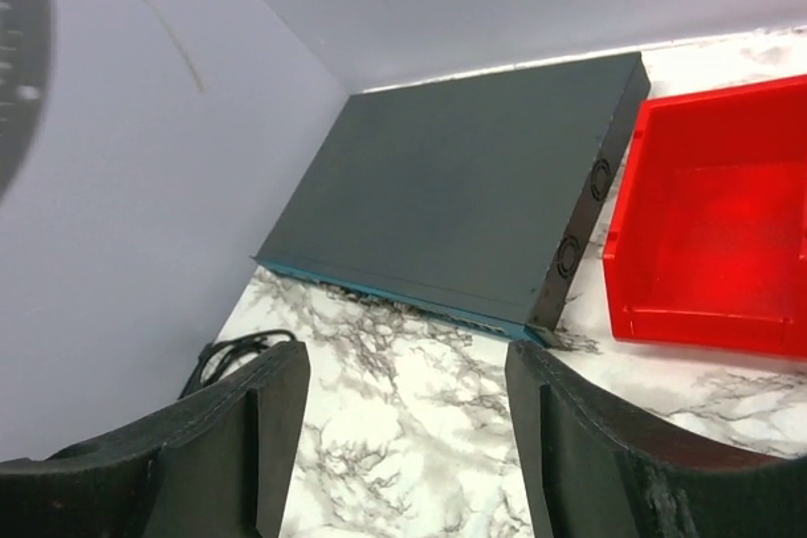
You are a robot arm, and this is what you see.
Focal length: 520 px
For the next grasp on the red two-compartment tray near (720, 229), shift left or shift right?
right
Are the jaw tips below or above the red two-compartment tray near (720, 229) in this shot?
Below
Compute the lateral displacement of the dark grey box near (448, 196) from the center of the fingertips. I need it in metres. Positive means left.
-0.030
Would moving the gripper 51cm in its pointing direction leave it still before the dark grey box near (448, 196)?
No
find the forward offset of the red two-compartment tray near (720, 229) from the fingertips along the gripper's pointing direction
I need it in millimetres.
206
